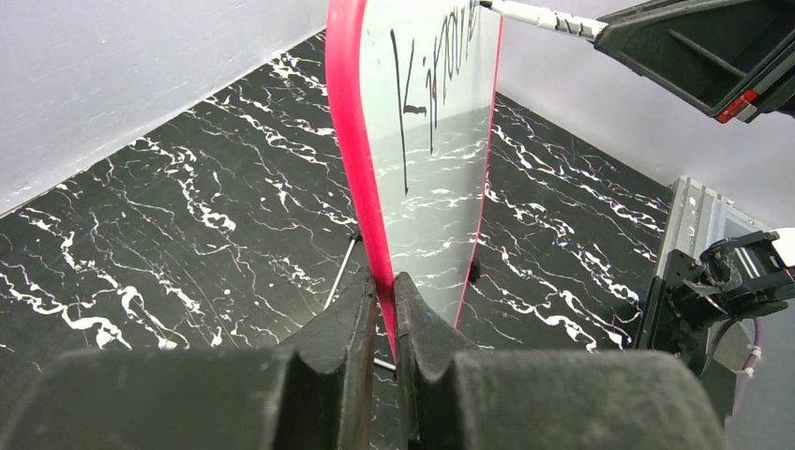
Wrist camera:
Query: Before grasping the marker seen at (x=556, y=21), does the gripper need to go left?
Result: no
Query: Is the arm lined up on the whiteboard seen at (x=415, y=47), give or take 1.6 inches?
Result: no
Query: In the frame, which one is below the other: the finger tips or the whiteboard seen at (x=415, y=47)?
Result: the finger tips
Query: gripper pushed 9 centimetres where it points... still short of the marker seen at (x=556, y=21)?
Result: yes
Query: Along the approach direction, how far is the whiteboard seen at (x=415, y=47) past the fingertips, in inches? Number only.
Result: 1.3
